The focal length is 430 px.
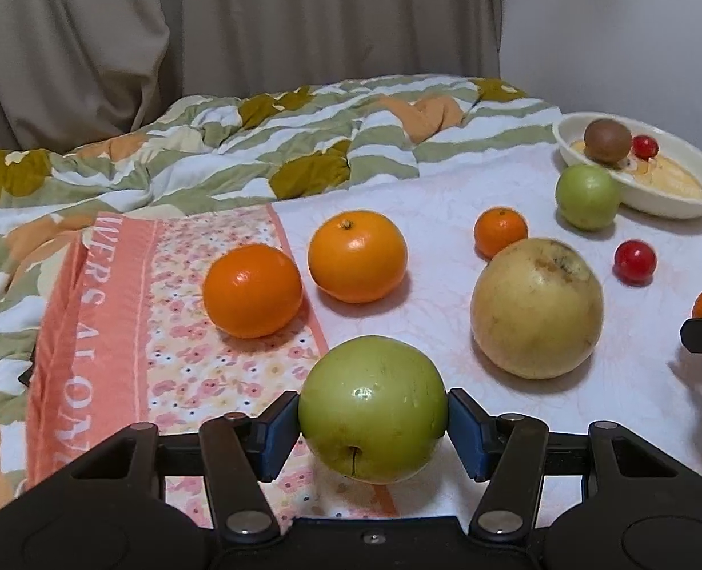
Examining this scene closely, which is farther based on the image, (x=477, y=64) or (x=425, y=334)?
(x=477, y=64)

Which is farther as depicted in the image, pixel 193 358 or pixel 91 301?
pixel 91 301

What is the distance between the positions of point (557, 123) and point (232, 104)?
986mm

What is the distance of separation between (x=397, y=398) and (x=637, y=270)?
0.217 metres

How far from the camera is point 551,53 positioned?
3.546 feet

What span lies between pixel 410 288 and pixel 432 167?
1.971ft

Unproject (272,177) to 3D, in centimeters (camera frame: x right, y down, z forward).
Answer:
(-14.6, -19.9, 76.3)

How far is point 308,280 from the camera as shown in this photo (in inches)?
11.12

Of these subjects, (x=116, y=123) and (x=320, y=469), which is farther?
(x=116, y=123)

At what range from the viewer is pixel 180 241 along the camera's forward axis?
0.340 metres

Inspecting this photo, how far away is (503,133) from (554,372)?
0.821 metres

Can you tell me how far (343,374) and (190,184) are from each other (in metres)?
0.773

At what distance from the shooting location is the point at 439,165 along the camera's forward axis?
81.1cm

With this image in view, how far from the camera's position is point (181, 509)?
0.168m

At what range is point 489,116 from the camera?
94.3 cm

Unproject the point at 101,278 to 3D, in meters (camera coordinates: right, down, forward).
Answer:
(-0.203, -0.007, 0.305)

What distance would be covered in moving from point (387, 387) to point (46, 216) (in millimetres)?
862

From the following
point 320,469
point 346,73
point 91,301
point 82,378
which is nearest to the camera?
point 320,469

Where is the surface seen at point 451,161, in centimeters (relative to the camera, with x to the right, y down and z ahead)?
(20.1, -25.0, 81.9)

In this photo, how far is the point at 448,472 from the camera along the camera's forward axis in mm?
176

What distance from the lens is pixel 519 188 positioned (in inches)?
13.79

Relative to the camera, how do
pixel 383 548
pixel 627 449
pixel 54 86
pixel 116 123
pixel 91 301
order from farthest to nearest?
pixel 116 123 > pixel 54 86 > pixel 91 301 > pixel 627 449 > pixel 383 548

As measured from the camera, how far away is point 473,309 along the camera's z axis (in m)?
0.208
